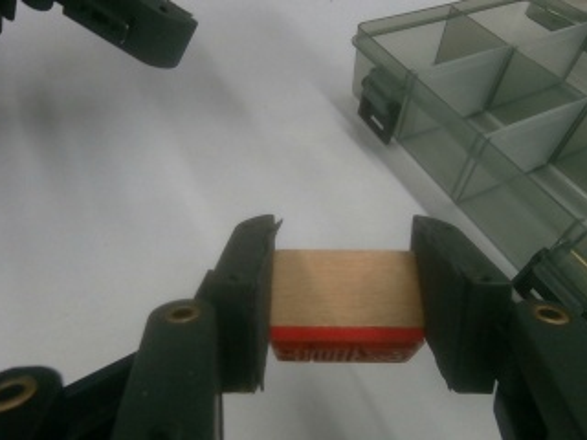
Could you estimate how far the small wooden block at (345, 286) is from the camera (m)? Reply in plain English. Depth: 0.084 m.
What's the as-the-crow-flies distance from point (178, 96) to the small wooden block at (345, 286) (m)? Reply in plain English. I get 0.193 m.
distance camera point (178, 96)
Use m. Reply in plain English. Roughly 0.237 m.
How far does the camera sit from point (509, 211) (m)? Reply in plain English. 0.151 m or so.
Can you tell if point (378, 347) is closer to the camera than point (457, 156)? yep
How far is point (226, 77) from where the picture was taken (m)? Reply in plain English. Approximately 0.250 m.
Which is nearer to the camera, would you say: point (336, 228) or point (367, 369)? Reply in plain English. I'd say point (367, 369).
